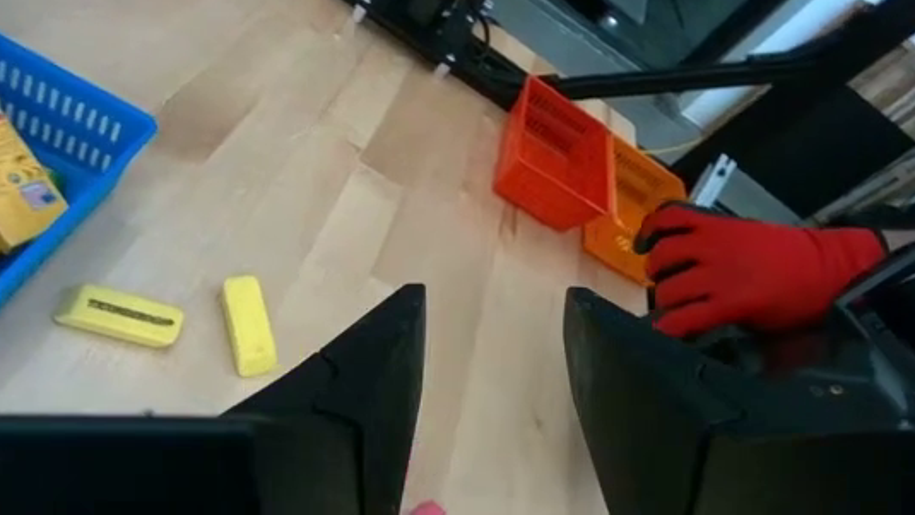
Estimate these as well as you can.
### Which direction of camera yaw, left or right, would bring the yellow labelled pack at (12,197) closer to the middle of the image?
Left

### Which is nearer to bumping into the bottom border of the picture: the yellow eraser block at (112,312) or the yellow labelled pack?
The yellow eraser block

### If a gradient fades the image to black at its top edge, which of the yellow labelled pack or the yellow eraser block at (112,312) would be dimmed more?
The yellow labelled pack

### To slide the yellow labelled pack toward the centre of the photo, which side of it should I push, right or left?
Left

